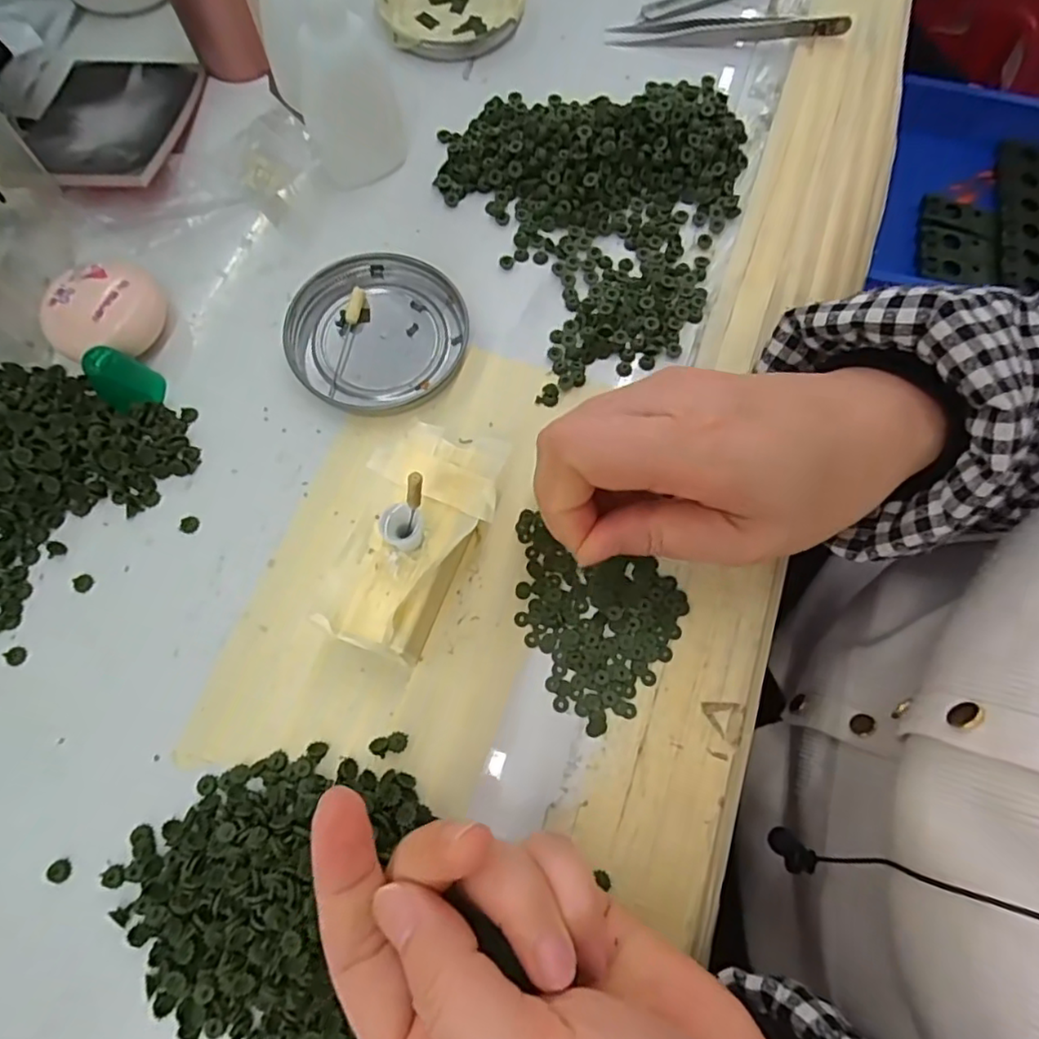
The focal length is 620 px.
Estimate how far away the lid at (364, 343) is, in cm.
27.8
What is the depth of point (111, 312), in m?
0.258
